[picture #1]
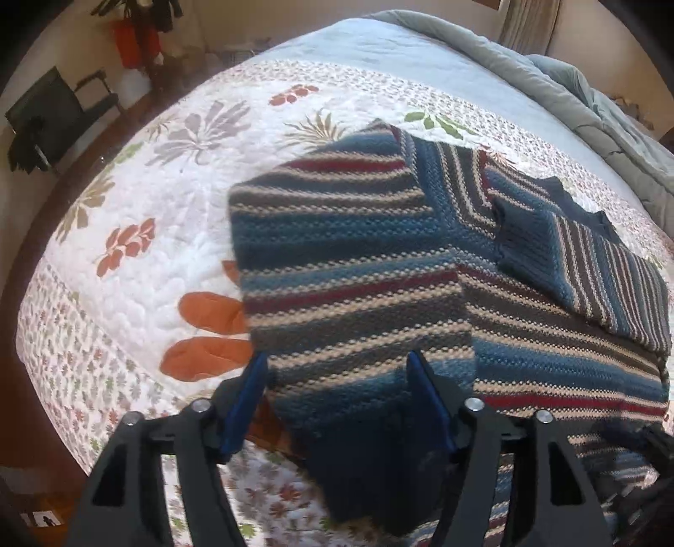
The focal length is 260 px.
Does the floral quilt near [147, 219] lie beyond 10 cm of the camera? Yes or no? yes
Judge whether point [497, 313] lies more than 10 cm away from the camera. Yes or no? yes
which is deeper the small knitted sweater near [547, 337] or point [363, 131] point [363, 131]
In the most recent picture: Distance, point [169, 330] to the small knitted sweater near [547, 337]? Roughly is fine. 30 cm
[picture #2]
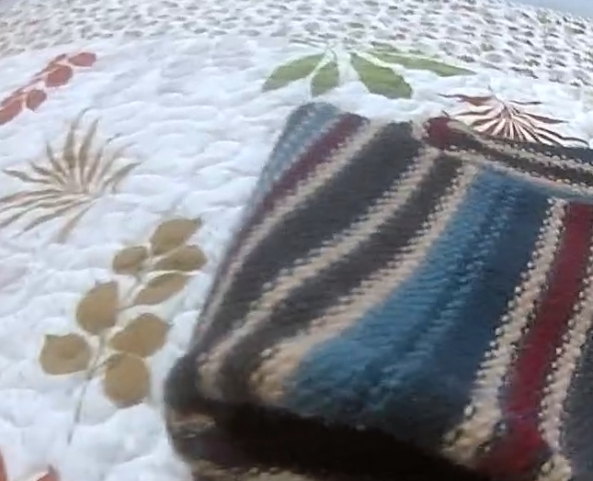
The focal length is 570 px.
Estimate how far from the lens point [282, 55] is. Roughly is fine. 38 cm
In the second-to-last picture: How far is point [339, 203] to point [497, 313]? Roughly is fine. 15 cm
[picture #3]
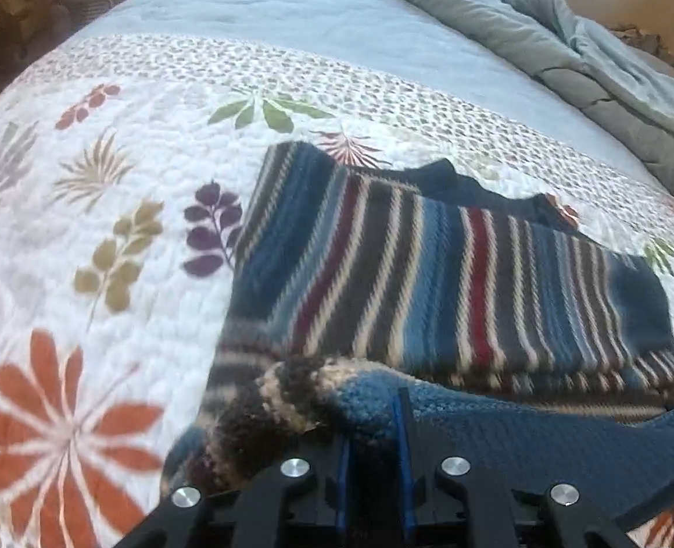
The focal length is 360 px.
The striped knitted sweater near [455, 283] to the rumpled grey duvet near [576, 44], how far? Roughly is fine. 84 cm
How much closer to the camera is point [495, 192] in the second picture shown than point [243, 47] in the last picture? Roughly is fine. 22 cm
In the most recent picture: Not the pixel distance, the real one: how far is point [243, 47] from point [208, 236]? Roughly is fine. 38 cm
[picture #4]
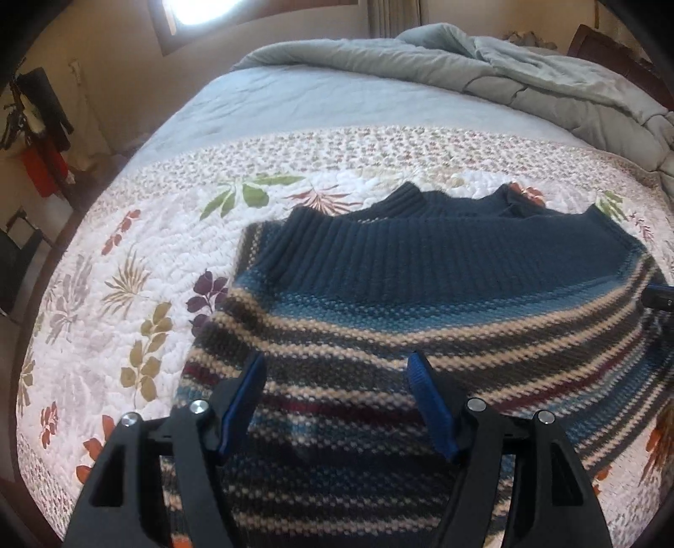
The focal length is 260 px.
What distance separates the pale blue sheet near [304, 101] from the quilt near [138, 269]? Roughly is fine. 56 cm
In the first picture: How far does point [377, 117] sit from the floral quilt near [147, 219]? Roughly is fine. 31 cm
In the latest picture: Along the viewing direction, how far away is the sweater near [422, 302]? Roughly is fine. 16 cm
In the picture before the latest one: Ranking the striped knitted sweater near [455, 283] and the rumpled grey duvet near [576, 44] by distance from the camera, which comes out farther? the rumpled grey duvet
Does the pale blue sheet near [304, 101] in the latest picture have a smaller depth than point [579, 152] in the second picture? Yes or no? no
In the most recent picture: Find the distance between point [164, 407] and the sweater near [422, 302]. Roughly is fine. 21 cm
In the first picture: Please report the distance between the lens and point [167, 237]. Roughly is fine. 20 cm
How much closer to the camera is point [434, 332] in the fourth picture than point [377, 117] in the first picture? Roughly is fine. 15 cm
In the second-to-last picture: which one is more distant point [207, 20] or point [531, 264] point [207, 20]
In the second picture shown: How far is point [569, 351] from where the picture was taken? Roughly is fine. 17 cm
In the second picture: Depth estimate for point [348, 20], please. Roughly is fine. 43 cm
